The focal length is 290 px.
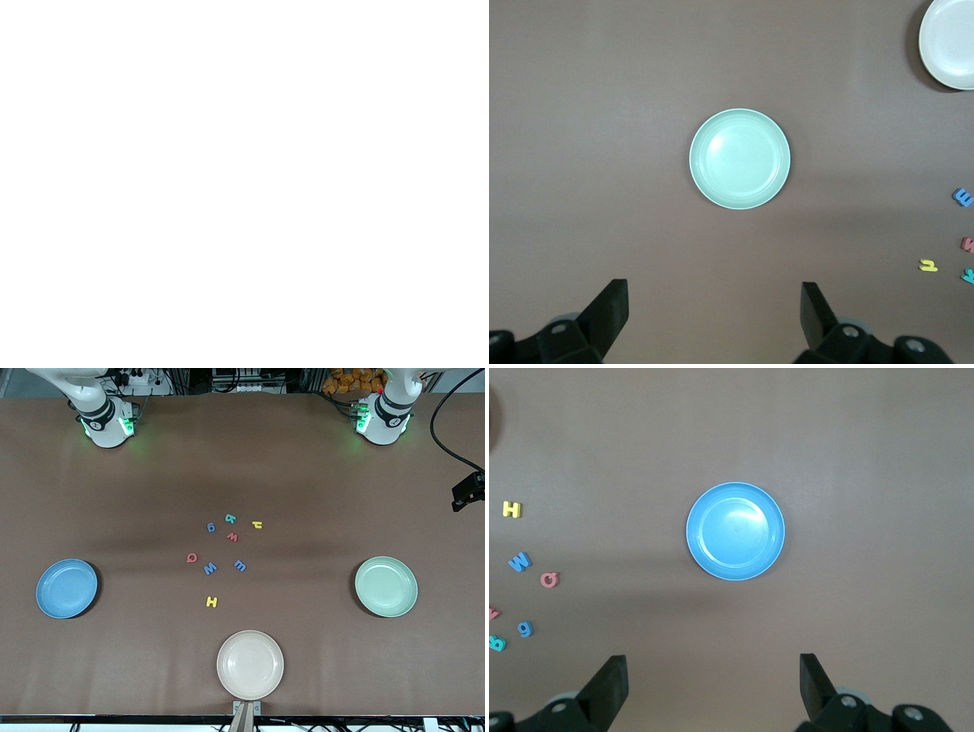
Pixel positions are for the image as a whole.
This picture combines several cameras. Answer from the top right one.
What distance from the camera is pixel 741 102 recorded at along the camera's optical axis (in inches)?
23.38

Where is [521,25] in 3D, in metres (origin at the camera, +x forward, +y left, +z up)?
(0.582, 0.424, 0.319)

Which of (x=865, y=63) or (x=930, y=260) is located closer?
(x=865, y=63)

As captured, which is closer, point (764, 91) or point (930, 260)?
point (764, 91)

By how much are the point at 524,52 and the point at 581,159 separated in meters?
0.240

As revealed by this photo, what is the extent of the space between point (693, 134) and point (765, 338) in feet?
1.575

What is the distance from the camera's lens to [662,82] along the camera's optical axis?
1.940 ft

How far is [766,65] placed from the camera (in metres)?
0.585

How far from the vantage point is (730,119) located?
0.589 meters

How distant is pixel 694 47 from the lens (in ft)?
1.910

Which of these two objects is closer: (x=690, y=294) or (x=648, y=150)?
(x=648, y=150)

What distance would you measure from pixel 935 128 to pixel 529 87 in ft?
2.735

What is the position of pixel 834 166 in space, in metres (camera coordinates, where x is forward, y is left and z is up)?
(0.607, -0.209, 0.039)

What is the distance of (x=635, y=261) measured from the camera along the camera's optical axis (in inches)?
25.23

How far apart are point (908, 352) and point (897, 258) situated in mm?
625

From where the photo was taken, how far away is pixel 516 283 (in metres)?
0.651

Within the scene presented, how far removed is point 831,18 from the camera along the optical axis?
57.2cm

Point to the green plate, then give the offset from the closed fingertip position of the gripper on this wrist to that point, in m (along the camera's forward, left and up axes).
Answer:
(740, 158), offset (0.439, -0.023, 0.118)
